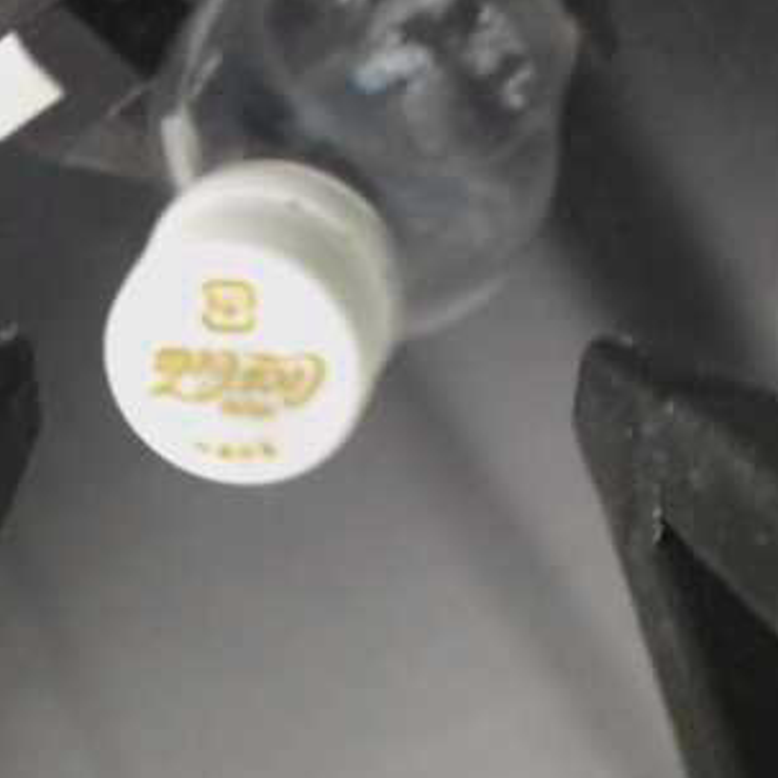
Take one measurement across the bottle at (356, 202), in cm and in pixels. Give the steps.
Physical size ≈ 6.0 cm
Endpoints: (183, 32), (466, 310)
Apparent size = √((466 − 183)² + (310 − 32)²) = 397 px
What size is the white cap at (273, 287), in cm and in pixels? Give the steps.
Physical size ≈ 3.8 cm
Endpoints: (184, 466), (328, 177)
Apparent size = √((328 − 184)² + (466 − 177)²) = 323 px
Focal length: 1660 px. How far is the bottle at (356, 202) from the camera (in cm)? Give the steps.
Distance from the camera = focal length × physical size / apparent size = 1660 × 6.0 / 397 = 25.1 cm
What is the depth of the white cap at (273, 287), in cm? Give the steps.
Distance from the camera = focal length × physical size / apparent size = 1660 × 3.8 / 323 = 19.5 cm
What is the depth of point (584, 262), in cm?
37.0
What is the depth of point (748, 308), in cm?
36.6
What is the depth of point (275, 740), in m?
0.452
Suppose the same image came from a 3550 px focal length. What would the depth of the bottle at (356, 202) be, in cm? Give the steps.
Distance from the camera = focal length × physical size / apparent size = 3550 × 6.0 / 397 = 53.7 cm
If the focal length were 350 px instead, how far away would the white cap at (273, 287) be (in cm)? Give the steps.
Distance from the camera = focal length × physical size / apparent size = 350 × 3.8 / 323 = 4.1 cm
